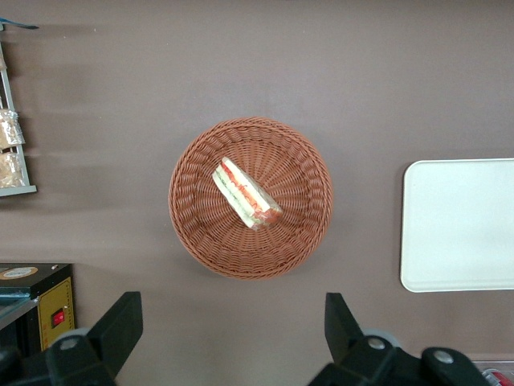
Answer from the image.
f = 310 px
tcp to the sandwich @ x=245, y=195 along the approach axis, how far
Estimated 35.2 cm.
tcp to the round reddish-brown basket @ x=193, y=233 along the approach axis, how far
Estimated 41.7 cm.
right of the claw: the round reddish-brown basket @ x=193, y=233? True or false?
False.
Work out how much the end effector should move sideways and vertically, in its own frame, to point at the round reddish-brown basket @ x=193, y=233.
Go 10.9 cm left and 8.6 cm down.
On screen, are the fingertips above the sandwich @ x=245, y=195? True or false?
False.
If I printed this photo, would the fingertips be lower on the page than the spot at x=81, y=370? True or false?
False.
